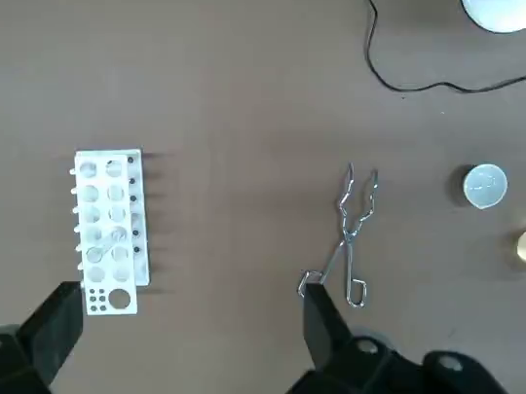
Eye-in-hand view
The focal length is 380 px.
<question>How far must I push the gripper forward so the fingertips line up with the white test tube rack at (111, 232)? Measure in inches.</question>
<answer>13.4 inches</answer>
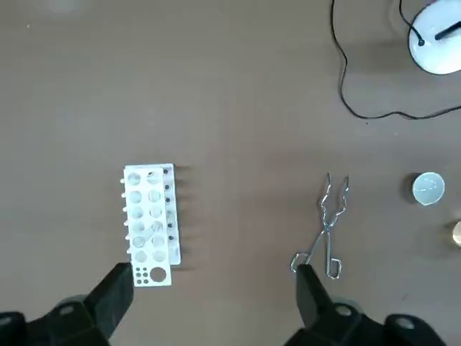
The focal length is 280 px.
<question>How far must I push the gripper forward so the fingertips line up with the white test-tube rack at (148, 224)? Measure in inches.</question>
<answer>13.4 inches</answer>
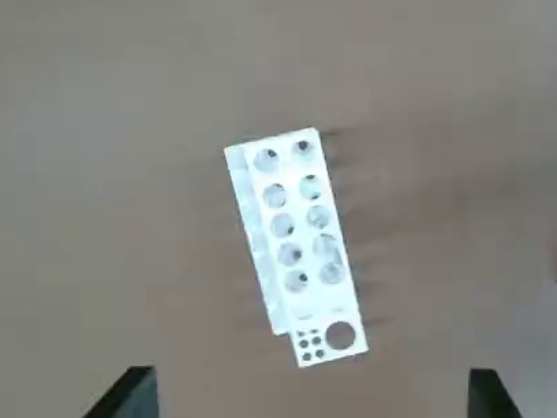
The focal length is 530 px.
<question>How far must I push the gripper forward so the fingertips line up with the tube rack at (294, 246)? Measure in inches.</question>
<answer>13.3 inches</answer>
